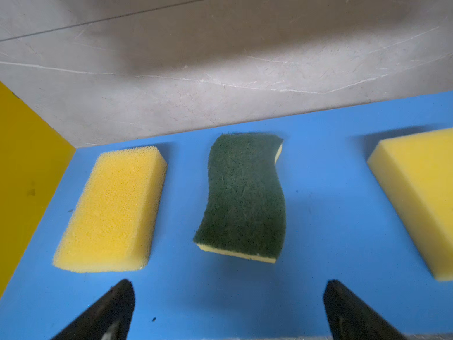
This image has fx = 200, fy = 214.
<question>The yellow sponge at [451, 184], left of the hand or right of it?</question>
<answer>right</answer>
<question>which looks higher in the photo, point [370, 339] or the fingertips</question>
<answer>the fingertips</answer>
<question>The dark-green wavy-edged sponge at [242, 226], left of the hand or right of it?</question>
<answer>right</answer>
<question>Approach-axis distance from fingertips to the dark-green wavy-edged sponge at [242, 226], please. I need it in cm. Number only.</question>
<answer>6.0</answer>
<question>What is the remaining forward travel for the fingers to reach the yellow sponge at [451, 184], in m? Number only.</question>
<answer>0.057</answer>
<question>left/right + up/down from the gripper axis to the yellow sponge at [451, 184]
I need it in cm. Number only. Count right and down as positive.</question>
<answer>(15.7, -2.0)</answer>
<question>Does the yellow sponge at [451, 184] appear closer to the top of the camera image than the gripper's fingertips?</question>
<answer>yes</answer>
